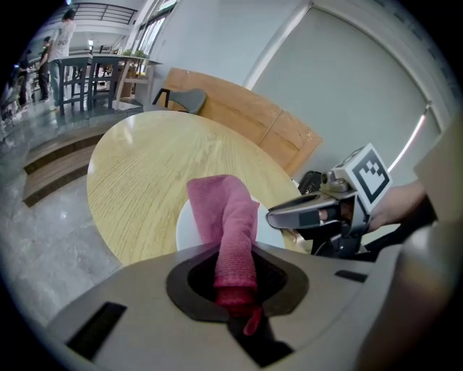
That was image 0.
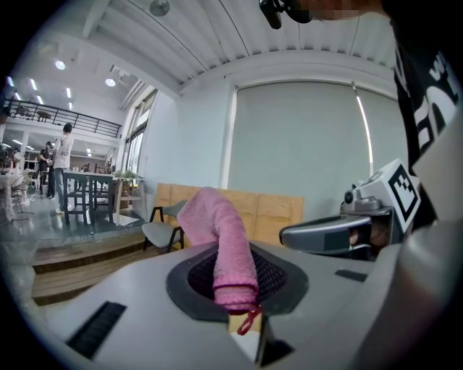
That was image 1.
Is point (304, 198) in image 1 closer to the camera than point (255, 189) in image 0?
no

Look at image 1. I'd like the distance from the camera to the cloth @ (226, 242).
8.3 centimetres

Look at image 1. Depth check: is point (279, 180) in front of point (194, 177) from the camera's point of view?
yes

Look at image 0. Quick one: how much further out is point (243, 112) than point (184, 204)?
76.2 centimetres

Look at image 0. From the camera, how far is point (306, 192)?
98.0 centimetres

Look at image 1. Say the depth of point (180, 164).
154.5 centimetres

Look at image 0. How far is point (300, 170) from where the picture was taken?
109.0 centimetres

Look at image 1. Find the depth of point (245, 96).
136.9 centimetres

